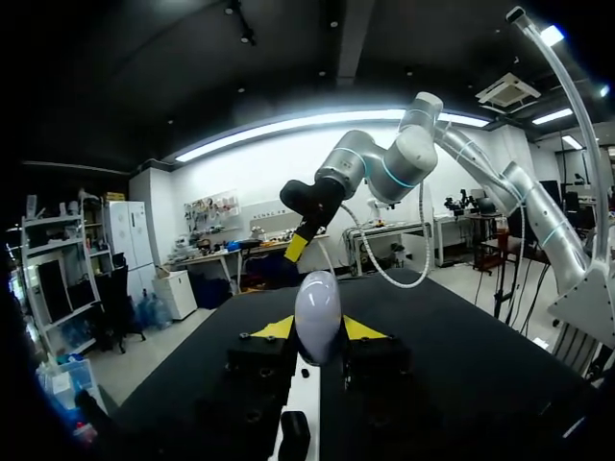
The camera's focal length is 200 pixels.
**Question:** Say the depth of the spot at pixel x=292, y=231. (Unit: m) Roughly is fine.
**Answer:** The spot at pixel x=292, y=231 sits about 2.9m away.

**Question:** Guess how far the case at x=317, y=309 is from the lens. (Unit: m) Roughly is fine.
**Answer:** Somewhere near 0.1m.

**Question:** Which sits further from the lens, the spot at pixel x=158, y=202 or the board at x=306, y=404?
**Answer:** The spot at pixel x=158, y=202 is the more distant one.

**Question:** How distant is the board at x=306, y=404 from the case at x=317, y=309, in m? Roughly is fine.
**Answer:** Just about 0.2m.

